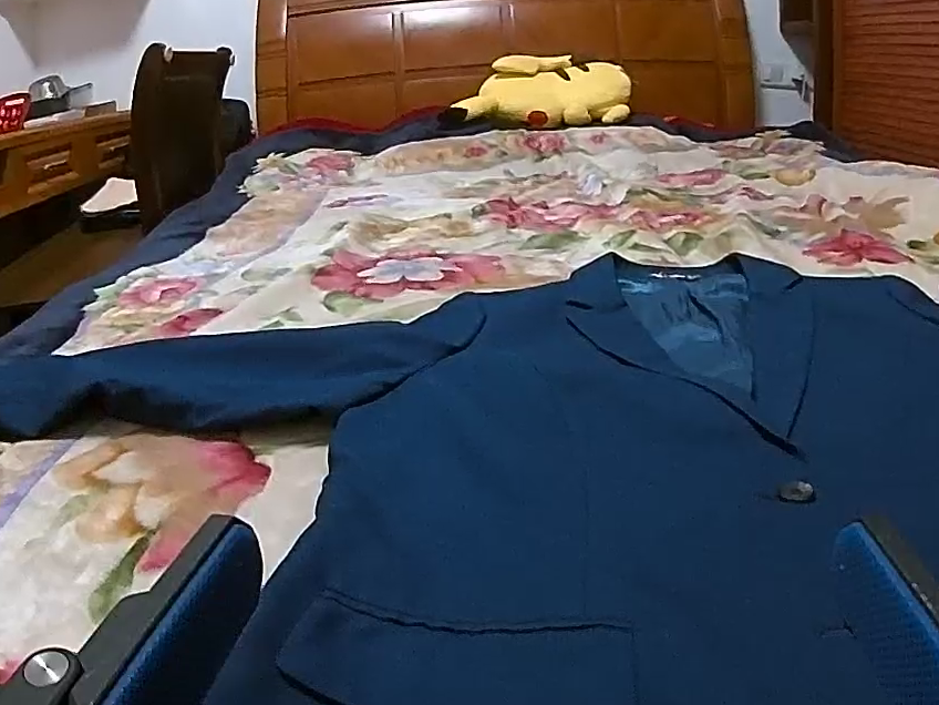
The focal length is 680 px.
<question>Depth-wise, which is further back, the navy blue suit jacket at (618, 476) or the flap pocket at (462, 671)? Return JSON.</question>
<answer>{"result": "navy blue suit jacket"}</answer>
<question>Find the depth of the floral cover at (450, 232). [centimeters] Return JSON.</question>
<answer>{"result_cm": 85}</answer>
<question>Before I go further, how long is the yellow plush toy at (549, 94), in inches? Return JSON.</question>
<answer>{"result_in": 15}</answer>
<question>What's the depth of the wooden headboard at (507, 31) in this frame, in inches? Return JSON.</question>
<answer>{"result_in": 66}</answer>
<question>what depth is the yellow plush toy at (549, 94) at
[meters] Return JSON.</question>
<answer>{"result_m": 1.54}</answer>
